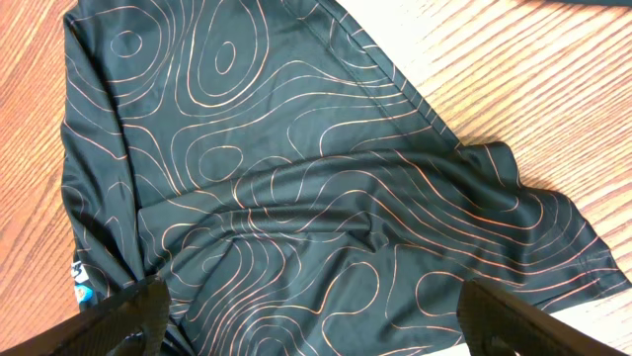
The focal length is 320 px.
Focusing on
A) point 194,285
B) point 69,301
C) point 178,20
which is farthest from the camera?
point 69,301

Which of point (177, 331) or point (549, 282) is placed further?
point (177, 331)

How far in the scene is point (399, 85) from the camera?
23.1 centimetres

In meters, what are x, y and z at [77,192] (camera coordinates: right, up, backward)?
(-0.233, -0.015, -0.314)

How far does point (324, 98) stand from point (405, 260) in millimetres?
142

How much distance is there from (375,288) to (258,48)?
0.701 feet

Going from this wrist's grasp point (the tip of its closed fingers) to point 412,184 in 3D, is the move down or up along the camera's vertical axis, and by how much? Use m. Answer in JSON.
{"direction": "up", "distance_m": 0.029}

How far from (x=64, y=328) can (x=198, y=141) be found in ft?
0.746

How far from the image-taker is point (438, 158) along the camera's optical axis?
0.761ft

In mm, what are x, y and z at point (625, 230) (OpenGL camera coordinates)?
(213, -37, -217)

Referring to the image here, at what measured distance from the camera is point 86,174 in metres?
0.307

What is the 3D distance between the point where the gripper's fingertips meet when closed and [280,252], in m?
0.186

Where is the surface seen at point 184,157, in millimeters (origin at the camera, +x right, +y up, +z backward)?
(-114, 17, -282)

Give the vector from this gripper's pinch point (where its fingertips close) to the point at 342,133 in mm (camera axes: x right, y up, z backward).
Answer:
(23, 69, -152)

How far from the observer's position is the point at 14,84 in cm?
30.7

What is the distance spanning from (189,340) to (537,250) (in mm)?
322

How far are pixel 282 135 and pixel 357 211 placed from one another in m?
0.085

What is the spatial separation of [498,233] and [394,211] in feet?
0.247

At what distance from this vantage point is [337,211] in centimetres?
25.8

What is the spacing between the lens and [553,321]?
6.5cm

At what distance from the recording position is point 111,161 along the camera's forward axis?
0.298 meters

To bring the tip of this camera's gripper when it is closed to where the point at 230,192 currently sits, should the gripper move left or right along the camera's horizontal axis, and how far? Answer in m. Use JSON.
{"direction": "left", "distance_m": 0.071}

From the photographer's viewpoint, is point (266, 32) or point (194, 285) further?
point (194, 285)

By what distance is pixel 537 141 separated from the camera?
218 millimetres

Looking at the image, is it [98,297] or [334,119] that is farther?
[98,297]

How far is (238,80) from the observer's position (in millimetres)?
257

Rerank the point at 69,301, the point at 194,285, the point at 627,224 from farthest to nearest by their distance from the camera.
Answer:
the point at 69,301, the point at 194,285, the point at 627,224
